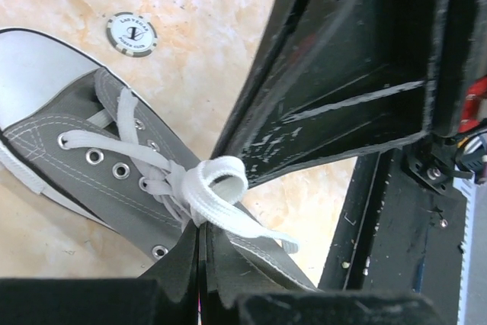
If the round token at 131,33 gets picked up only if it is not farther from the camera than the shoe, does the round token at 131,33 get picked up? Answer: No.
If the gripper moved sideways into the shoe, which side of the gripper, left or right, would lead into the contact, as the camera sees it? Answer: Left.
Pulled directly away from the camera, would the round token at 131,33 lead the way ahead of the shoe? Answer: Yes.
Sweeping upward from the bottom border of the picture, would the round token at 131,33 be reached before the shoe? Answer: No.
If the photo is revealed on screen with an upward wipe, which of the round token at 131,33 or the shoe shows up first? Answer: The shoe.
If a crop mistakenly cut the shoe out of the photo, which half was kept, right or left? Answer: Right.
